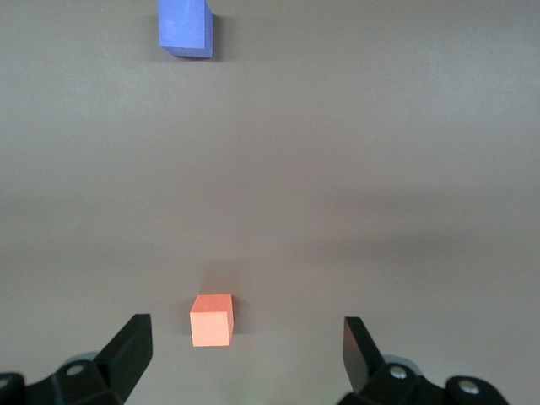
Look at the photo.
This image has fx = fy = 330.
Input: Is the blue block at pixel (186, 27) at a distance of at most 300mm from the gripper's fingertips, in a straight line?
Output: No
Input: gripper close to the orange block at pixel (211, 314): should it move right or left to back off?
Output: right
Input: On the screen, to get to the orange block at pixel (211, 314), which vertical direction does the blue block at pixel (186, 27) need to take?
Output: down
